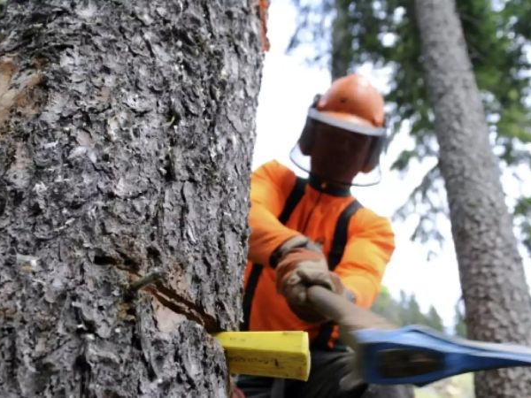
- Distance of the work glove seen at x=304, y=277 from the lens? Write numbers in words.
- One hundred seventy-six centimetres.
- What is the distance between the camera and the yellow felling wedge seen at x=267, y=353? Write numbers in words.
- One hundred twenty-seven centimetres.
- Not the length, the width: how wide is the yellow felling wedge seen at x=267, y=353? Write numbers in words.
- Seven centimetres.
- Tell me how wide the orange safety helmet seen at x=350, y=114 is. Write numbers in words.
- Twenty-four centimetres.
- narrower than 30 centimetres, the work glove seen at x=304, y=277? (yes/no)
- Yes.
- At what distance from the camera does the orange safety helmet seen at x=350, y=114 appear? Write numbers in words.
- Two hundred thirty-four centimetres.
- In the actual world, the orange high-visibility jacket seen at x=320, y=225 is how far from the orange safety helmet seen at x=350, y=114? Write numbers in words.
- Thirty-nine centimetres.
